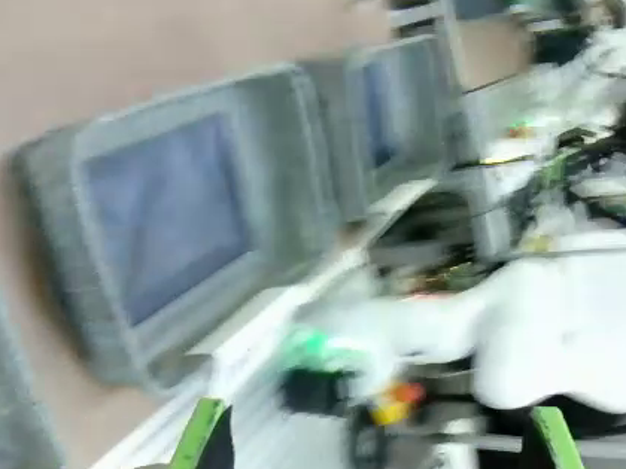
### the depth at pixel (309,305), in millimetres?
937 mm

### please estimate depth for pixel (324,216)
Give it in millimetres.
592 mm

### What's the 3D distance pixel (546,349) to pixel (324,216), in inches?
16.8 in

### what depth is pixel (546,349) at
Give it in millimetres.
759 mm

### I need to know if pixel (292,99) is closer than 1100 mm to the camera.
Yes

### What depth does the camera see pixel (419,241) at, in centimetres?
218.6 cm

